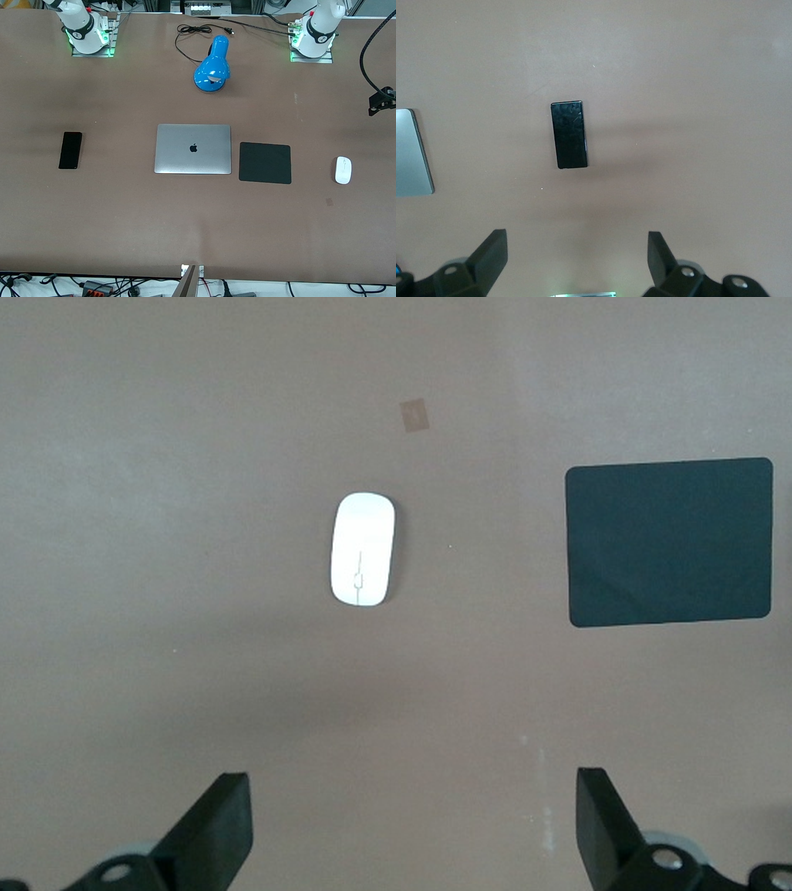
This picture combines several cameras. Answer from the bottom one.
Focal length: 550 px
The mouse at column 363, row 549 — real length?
Roughly 11.5 cm
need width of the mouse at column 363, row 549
Roughly 6.1 cm
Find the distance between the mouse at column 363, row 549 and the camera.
Roughly 55.2 cm
